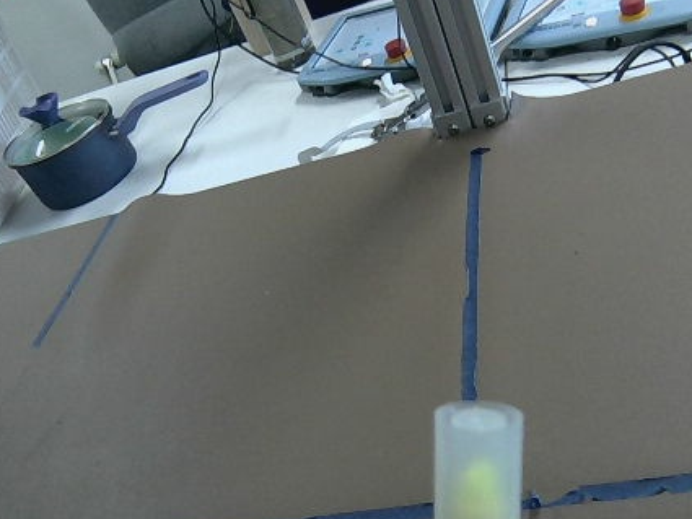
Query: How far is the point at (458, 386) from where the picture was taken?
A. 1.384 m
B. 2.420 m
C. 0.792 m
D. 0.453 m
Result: D
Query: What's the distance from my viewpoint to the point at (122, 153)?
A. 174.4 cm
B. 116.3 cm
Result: B
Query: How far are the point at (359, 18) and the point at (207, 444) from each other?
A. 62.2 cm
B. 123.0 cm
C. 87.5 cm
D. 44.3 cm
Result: C
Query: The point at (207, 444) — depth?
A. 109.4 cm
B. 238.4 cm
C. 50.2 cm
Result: C
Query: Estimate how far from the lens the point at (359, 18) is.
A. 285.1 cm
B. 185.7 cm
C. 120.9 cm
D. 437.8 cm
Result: C
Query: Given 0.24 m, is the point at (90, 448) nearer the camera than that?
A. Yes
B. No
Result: B
